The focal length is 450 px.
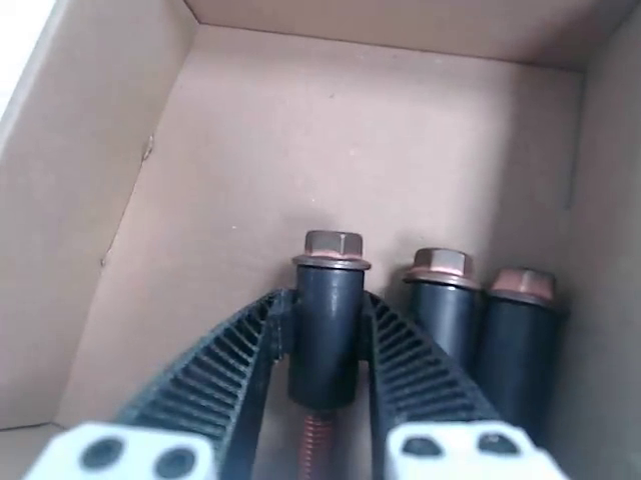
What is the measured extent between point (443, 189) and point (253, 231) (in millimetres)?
63

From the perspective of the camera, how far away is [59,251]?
0.138 m

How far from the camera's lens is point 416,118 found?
0.152 m

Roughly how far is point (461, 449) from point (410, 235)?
0.251 feet

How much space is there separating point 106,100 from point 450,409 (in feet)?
0.438

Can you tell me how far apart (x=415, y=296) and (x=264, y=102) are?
0.293 ft

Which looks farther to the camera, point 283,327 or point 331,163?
point 331,163

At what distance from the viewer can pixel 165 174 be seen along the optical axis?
16.2 centimetres

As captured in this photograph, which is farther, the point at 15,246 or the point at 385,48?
the point at 385,48

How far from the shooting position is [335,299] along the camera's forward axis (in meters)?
0.118

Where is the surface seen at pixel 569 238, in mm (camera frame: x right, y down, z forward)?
(70, 0, 132)

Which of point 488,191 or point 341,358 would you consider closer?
point 341,358

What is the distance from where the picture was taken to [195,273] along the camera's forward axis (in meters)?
0.150

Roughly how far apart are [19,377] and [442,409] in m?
0.121

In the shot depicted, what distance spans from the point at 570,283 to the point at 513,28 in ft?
0.258

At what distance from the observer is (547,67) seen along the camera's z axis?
0.149 meters

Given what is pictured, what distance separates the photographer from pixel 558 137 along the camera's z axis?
14.2 centimetres

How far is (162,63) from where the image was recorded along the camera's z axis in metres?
0.164

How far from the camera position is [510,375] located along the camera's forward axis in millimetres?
115

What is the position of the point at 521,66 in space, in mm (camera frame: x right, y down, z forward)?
(64, -58, 151)

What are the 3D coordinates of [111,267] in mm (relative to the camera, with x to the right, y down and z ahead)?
(-75, 9, 155)
